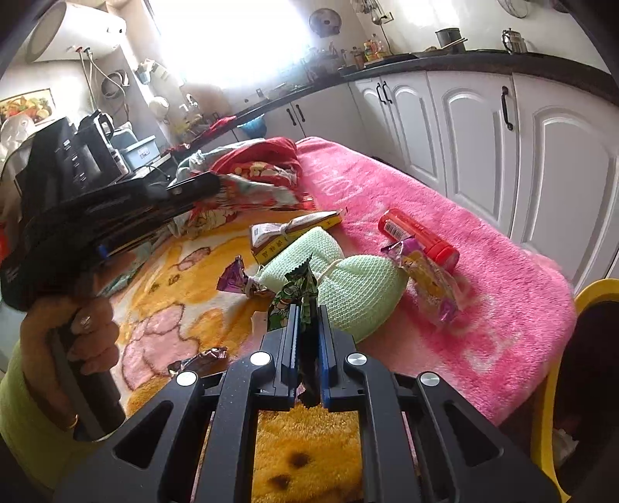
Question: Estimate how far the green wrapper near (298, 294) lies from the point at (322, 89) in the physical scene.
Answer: Just about 1622 millimeters.

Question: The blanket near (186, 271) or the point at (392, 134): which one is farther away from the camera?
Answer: The point at (392, 134) is deeper.

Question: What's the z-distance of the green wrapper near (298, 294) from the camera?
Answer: Around 125 millimeters.

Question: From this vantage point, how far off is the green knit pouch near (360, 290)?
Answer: Maybe 176 millimeters.

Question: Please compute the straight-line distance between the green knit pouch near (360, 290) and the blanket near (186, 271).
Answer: ~317 millimeters

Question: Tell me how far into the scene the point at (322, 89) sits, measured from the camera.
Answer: It's 1300 millimeters away.

